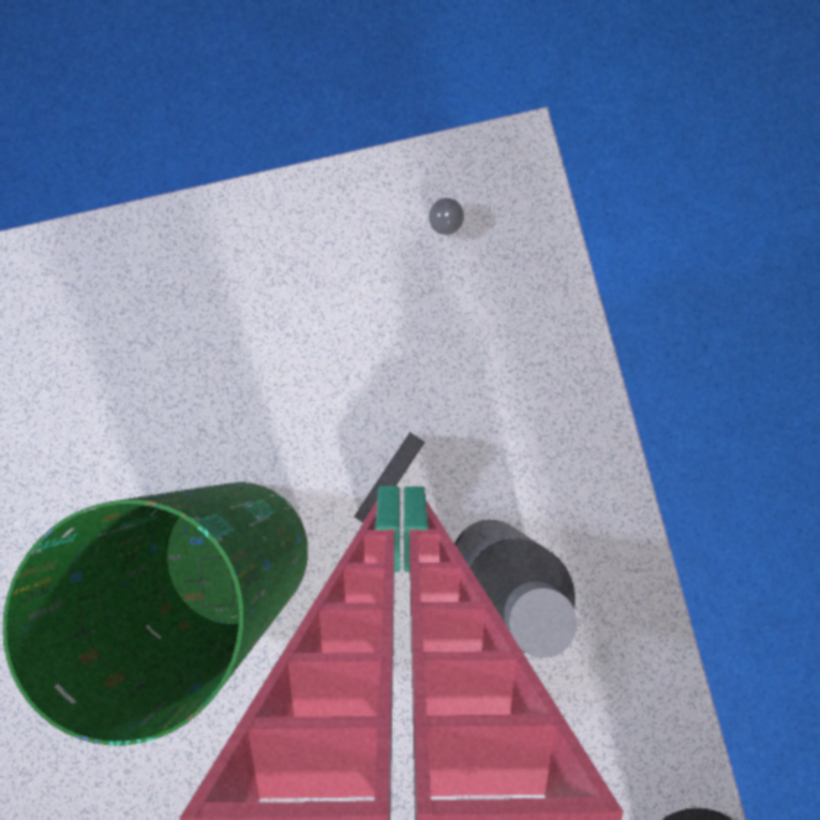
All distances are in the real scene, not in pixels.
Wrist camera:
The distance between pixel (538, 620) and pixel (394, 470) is 0.137 metres.
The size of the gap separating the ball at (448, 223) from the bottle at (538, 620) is 0.206 metres.
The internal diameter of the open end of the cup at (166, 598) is 0.096 metres.
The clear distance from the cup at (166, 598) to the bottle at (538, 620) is 0.100 metres.
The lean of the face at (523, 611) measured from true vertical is 89 deg.
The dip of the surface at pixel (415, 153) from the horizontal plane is 0 deg.
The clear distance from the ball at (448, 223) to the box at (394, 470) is 0.146 metres.
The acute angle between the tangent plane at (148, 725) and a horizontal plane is 90 deg.
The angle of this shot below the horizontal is 85 deg.
